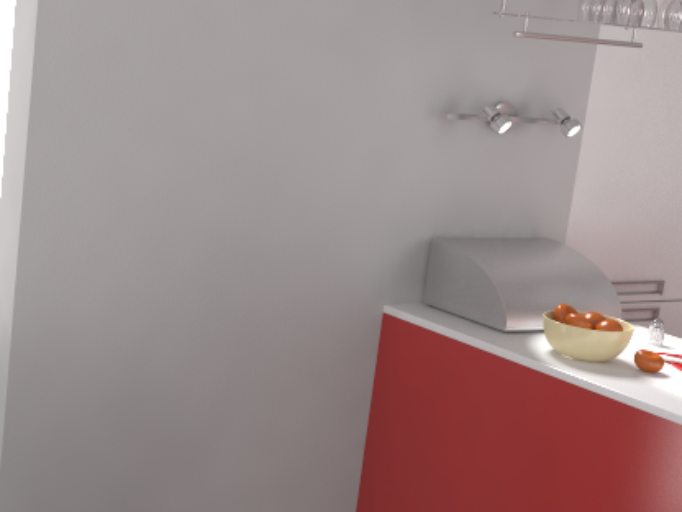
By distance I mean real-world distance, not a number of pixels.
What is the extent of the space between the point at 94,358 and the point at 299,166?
0.68 metres

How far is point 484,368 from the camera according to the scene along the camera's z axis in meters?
3.46

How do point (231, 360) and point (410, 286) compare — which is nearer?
point (231, 360)

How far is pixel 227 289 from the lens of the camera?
343cm

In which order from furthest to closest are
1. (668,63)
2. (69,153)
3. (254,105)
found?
(668,63) → (254,105) → (69,153)

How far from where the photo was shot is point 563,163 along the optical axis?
402 cm

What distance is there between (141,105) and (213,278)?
1.51 feet

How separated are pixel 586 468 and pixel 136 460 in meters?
1.01

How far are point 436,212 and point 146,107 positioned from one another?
92 cm

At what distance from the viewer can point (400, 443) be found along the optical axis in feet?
12.1

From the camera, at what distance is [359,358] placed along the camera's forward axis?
3.73 metres

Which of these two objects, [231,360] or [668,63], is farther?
[668,63]

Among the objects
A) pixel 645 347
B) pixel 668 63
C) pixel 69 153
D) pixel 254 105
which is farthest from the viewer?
pixel 668 63

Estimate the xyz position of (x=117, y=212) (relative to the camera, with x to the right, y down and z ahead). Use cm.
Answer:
(-50, -10, 320)

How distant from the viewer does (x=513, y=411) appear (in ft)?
11.1

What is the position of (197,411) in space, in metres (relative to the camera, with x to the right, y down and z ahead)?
(-0.34, 0.37, 3.45)

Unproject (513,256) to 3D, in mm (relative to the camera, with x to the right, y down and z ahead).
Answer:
(430, 3, 3756)

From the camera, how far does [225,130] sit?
3332 mm

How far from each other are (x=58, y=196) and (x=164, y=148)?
28cm

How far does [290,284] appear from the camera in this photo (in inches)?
140

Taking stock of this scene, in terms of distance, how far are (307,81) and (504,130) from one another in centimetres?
55

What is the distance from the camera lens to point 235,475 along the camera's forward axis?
11.7ft

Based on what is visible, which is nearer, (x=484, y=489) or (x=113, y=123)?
(x=113, y=123)
